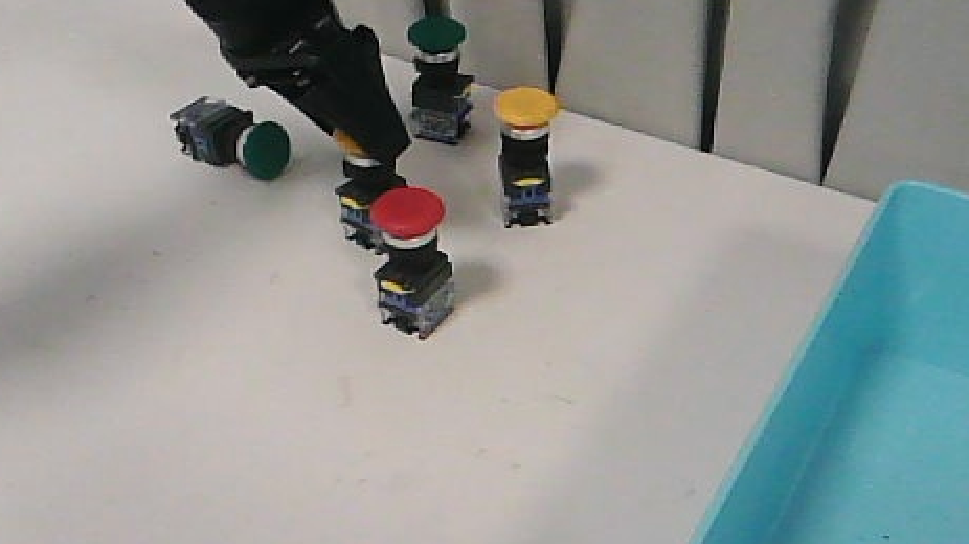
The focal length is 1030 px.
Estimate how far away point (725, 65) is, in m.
0.66
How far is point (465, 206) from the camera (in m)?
0.67
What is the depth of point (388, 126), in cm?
56.5
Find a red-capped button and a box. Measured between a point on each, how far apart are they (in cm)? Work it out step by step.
Red-capped button: at (409, 212), depth ≈ 53.8 cm
Box: at (961, 438), depth ≈ 51.3 cm
Offset in the image plane ≈ 29.9 cm
Depth offset = 53.8 − 51.3 = 2.5 cm
Total distance = √(offset in the image plane² + depth offset²) = √(29.9² + 2.5²) = 30.0 cm
